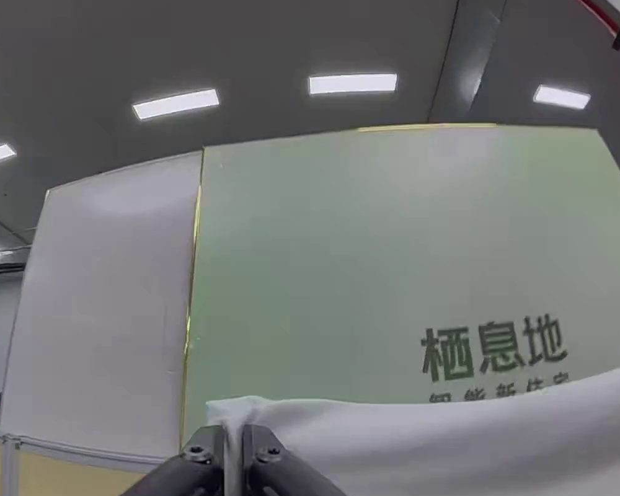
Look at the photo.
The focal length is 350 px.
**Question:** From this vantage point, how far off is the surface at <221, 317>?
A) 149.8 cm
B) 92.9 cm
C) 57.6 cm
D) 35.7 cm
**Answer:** C)

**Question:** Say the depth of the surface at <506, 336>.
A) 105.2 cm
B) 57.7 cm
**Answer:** B)

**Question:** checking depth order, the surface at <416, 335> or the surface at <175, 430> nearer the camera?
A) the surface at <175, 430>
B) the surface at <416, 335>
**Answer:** A)

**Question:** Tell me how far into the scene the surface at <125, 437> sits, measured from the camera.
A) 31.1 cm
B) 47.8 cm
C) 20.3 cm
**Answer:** B)

